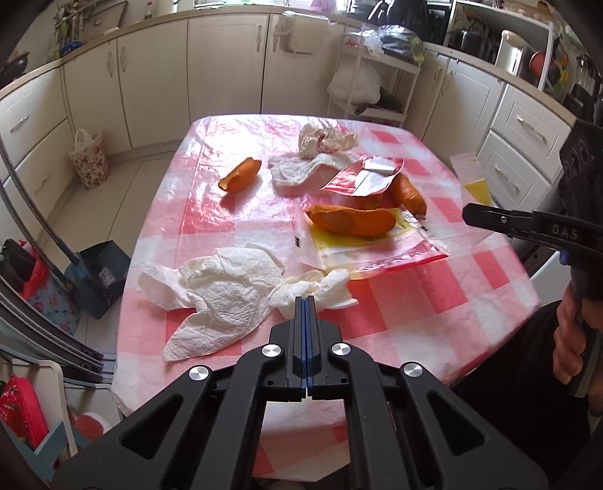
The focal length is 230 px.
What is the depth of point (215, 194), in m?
0.24
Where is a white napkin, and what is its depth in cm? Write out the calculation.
Position in the image: (329, 291)
Edges: (269, 301), (346, 286)
Apparent size = sqrt((346 - 269)^2 + (301 - 286)^2) = 78 px
True size: about 5.5 cm
Distance from the camera = focal length * true size / apparent size = 230 * 5.5 / 78 = 16.2 cm
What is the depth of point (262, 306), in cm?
16.4
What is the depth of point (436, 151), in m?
0.88
